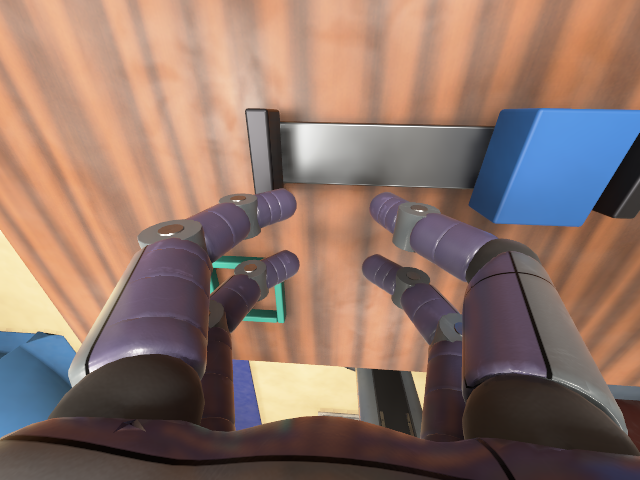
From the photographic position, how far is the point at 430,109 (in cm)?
16.4

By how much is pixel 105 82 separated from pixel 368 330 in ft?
1.065

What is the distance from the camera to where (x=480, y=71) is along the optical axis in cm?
15.2

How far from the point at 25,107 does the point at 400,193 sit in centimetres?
30.2

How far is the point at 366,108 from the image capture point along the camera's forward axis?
16.6 centimetres

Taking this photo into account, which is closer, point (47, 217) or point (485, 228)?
point (485, 228)

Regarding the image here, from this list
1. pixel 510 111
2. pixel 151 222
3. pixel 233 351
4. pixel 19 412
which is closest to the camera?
pixel 510 111

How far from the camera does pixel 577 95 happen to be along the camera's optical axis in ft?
0.510

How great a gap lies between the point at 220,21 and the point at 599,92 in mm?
252

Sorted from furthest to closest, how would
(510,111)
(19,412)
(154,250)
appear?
(19,412) → (510,111) → (154,250)

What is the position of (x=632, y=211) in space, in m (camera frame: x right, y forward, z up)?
(0.203, 0.150, 0.018)

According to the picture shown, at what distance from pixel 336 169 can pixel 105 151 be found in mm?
191

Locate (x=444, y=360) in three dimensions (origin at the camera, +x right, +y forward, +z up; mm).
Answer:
(49, 92, -48)

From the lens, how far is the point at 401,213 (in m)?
0.111

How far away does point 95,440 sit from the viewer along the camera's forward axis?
0.028 m

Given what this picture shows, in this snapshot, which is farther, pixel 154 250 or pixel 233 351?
pixel 233 351

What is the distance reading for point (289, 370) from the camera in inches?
65.13

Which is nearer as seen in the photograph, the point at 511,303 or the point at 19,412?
the point at 511,303

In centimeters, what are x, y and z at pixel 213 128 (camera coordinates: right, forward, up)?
(-8.2, 17.8, 8.6)

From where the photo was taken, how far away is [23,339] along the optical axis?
1616 mm

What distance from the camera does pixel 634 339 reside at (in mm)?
256

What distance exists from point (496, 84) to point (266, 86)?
0.156m

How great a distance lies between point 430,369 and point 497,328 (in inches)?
2.13
